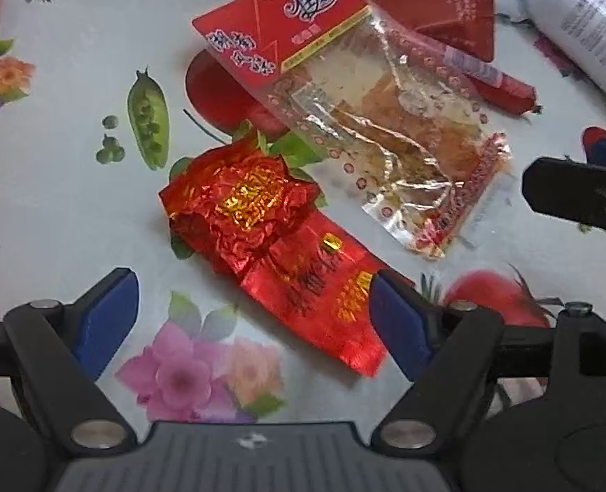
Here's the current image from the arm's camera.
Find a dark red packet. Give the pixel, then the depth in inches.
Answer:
[437, 5], 11.7 inches
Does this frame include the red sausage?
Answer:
yep
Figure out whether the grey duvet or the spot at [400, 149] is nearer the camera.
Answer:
I'd need a view that shows the grey duvet, and this one doesn't.
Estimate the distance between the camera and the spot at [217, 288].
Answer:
The spot at [217, 288] sits about 7.7 inches away.
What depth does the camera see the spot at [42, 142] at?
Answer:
I'd say 7.8 inches.
